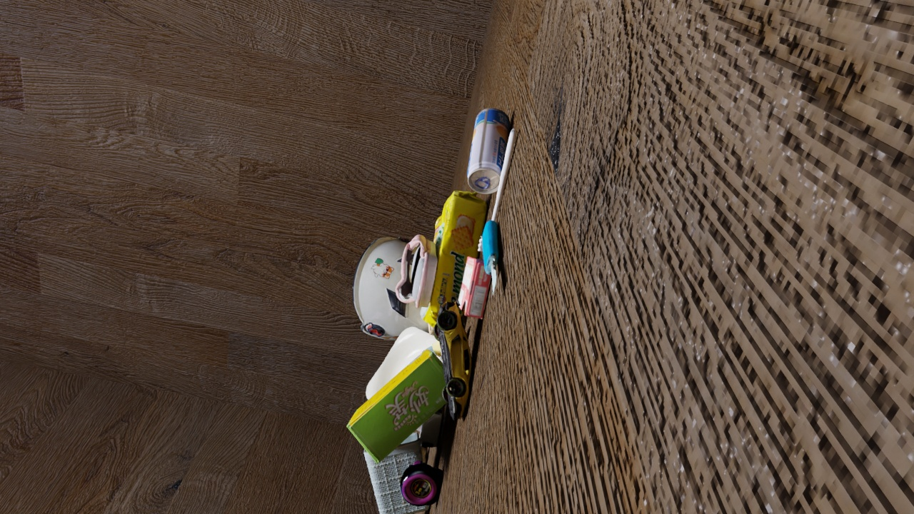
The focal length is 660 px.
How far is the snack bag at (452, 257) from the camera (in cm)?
112.5
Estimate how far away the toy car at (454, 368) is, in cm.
85.4
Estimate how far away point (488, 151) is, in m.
0.934
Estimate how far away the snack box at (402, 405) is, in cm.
99.0
